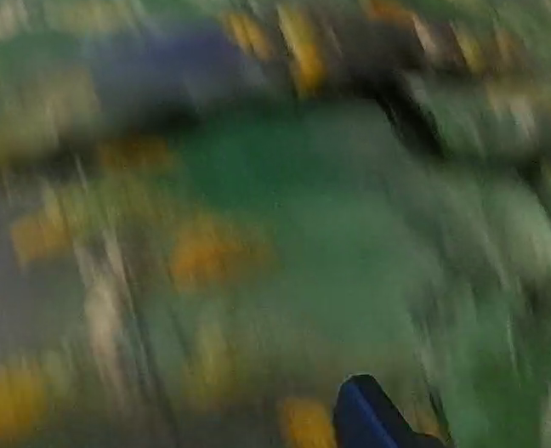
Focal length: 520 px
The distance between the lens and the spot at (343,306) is 14.3 cm.
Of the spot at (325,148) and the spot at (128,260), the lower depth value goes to the spot at (128,260).
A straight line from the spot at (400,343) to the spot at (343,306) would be 1.9 cm long.
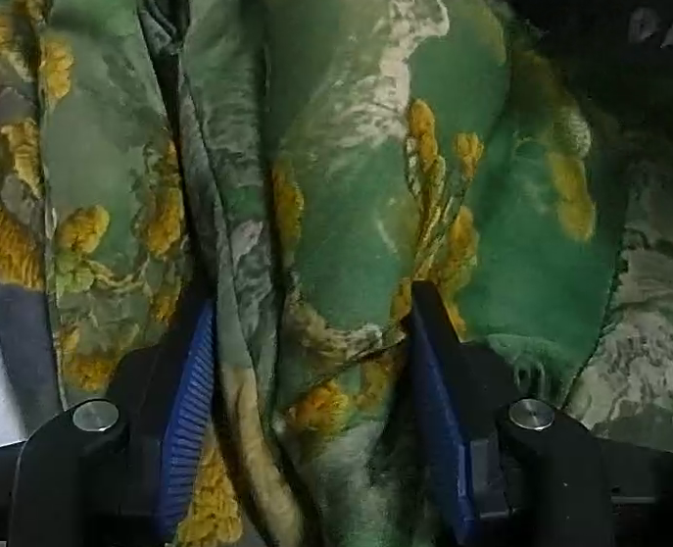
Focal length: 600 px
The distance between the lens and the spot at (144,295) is 11.2 cm.
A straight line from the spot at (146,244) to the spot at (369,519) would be 6.5 cm long.
